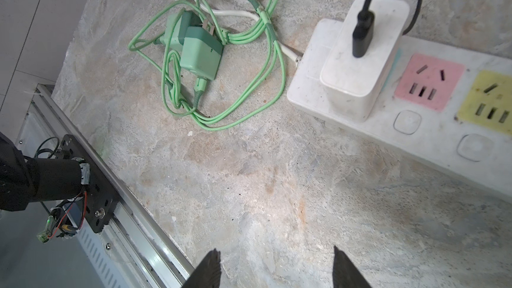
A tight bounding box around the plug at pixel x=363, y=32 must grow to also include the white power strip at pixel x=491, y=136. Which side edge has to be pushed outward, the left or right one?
right

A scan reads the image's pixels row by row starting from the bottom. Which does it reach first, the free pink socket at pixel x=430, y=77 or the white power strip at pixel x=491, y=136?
the white power strip

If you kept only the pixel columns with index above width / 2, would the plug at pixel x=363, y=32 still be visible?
yes

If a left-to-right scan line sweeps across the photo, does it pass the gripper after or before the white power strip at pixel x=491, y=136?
before

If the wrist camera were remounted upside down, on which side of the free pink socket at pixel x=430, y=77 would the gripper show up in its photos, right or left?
right

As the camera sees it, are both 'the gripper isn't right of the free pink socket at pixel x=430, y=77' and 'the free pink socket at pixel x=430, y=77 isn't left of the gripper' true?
yes

